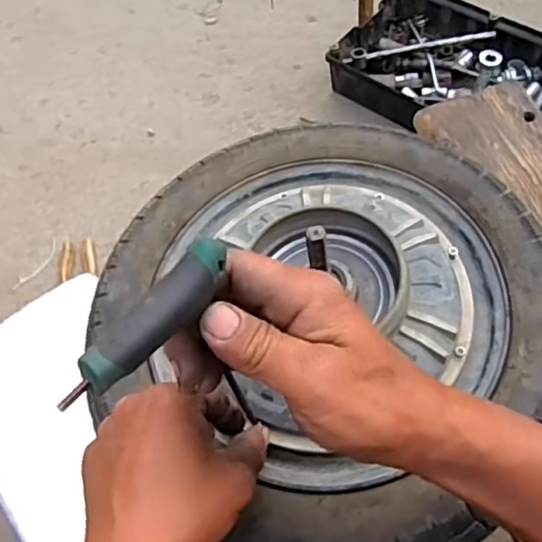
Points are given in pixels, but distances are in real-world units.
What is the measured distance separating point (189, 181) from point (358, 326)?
0.283 meters

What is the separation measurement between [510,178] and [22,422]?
0.471 metres

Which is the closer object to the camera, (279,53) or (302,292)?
(302,292)

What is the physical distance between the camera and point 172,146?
3.113ft

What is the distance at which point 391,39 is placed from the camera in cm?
96.3

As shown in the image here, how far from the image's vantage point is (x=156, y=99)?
100.2cm

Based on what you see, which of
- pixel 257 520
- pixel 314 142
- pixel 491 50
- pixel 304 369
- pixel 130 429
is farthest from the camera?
pixel 491 50

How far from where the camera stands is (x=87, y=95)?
3.370 feet

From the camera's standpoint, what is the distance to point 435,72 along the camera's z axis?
915 mm

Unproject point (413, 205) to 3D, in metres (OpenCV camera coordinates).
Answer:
(0.122, -0.056, 0.514)

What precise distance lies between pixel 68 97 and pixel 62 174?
0.163 metres

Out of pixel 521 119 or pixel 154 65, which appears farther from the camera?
pixel 154 65

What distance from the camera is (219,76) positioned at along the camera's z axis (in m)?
1.007

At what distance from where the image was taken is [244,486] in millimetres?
349

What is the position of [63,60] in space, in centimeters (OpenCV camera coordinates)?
(-35.6, -36.3, 106.6)

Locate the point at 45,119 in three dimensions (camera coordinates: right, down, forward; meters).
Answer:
(-0.363, -0.247, 1.010)

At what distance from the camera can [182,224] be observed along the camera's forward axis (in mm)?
513

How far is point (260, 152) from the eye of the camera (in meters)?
0.538

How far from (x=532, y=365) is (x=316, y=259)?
0.545ft

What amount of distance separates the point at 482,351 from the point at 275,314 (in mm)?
215

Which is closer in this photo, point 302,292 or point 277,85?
point 302,292

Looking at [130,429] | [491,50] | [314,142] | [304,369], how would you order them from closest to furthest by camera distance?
[304,369], [130,429], [314,142], [491,50]

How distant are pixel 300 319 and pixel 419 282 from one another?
18.3 cm
